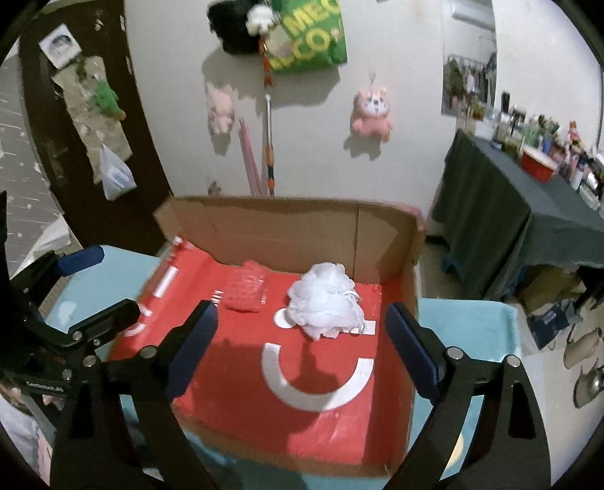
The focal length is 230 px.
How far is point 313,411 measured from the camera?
0.20 metres

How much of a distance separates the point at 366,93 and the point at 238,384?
1.03 metres

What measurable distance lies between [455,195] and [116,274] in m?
1.28

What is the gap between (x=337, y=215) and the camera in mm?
259

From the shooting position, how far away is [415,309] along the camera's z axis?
0.20 metres

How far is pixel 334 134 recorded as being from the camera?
1016 millimetres

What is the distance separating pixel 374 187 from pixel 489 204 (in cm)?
64.9

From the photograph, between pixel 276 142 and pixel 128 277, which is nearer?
pixel 128 277

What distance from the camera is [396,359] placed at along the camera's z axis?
0.708 ft

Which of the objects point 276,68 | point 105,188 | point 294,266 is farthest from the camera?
point 105,188

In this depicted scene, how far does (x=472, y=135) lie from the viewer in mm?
721

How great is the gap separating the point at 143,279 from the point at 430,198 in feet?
4.17

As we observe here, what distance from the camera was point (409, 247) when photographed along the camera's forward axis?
258 mm

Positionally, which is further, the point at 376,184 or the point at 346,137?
the point at 376,184

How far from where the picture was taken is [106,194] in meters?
0.94

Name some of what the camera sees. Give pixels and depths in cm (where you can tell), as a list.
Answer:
- white mesh bath pouf (325, 302)
- cardboard box (283, 234): 30.0 cm
- light blue table (464, 328): 24.4 cm
- red foam net sleeve (245, 290)
- dark cloth (529, 211)

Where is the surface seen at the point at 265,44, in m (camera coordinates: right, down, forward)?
(-0.131, -0.744, 0.641)

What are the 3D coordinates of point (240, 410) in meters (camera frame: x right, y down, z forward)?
(-0.067, 0.191, 0.204)
